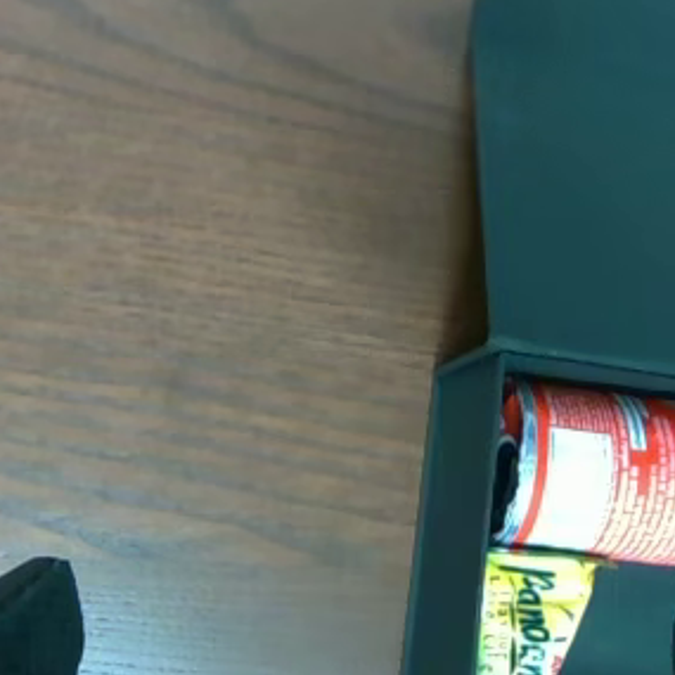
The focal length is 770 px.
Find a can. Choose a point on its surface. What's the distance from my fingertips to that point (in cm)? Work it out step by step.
Where the fingertips would meet: at (364, 602), depth ~ 9.5 cm
Can: at (638, 474), depth ~ 27.5 cm
Forward = object depth - fingertip depth = 27.5 - 9.5 = 18.0 cm
Right of the fingertips ~ 9.6 cm
Down from the fingertips ~ 1.8 cm
Total distance = sqrt(forward**2 + right**2 + down**2) = sqrt(18.0**2 + 9.6**2 + 1.8**2) = 20.5 cm
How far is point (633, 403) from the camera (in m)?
0.29
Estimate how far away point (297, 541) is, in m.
0.32
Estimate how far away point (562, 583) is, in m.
0.29
